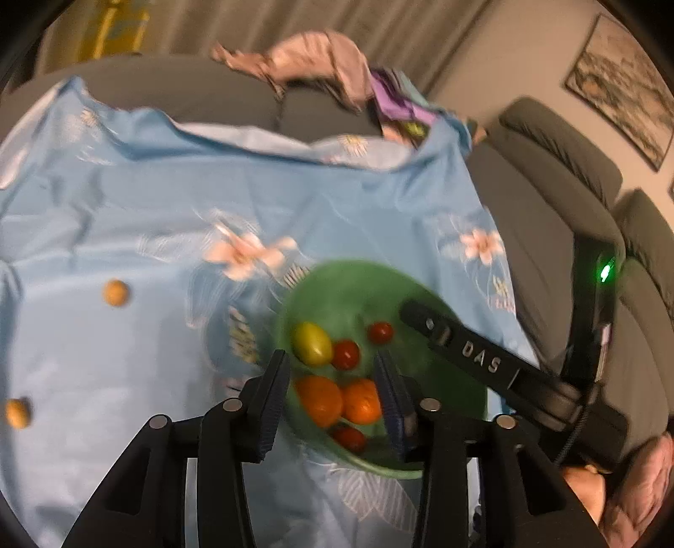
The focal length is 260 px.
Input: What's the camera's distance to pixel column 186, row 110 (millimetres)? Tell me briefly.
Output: From the viewpoint of this photo, pixel column 186, row 110 is 342 millimetres away.
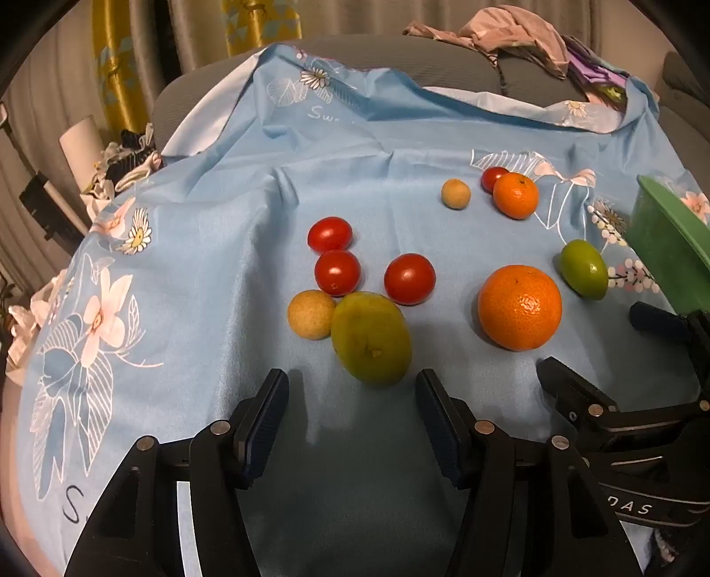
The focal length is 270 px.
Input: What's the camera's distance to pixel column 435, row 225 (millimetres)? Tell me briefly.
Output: From the viewpoint of this photo, pixel column 435, row 225 is 200 millimetres away.
